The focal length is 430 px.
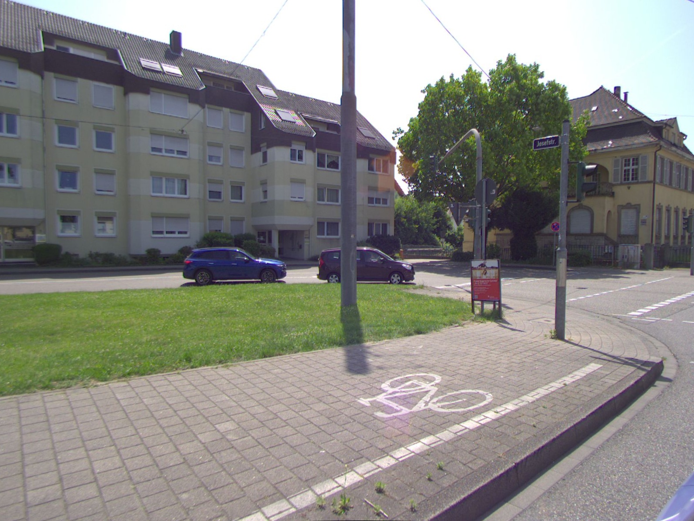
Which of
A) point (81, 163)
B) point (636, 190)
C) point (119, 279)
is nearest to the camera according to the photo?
point (119, 279)

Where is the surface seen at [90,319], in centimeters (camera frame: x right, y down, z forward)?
(-535, 118, 922)

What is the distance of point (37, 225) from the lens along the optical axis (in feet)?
88.7

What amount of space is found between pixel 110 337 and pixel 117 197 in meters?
25.9

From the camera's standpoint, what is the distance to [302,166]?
32678 mm

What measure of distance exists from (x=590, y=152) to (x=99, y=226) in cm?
3411

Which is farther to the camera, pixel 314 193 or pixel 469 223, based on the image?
pixel 314 193

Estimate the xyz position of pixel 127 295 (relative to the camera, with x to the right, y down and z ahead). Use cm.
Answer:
(-673, 104, 1349)

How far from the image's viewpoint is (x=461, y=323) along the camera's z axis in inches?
303

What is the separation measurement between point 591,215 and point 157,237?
32.8 m

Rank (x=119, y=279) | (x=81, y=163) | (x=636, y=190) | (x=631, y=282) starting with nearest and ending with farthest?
(x=631, y=282)
(x=119, y=279)
(x=81, y=163)
(x=636, y=190)

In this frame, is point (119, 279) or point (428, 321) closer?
point (428, 321)

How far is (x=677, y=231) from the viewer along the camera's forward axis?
3501 cm

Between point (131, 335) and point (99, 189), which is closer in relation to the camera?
point (131, 335)

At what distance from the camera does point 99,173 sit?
28955mm

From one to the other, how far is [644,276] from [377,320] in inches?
755

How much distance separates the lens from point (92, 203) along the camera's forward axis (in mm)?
28720

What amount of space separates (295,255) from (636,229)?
26991 mm

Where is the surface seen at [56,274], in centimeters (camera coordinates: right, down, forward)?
(-1558, 72, 2377)

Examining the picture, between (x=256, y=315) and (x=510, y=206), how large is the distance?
84.4ft

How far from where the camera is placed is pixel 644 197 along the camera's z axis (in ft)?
105

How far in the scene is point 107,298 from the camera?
12959mm

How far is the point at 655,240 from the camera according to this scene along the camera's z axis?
3166cm
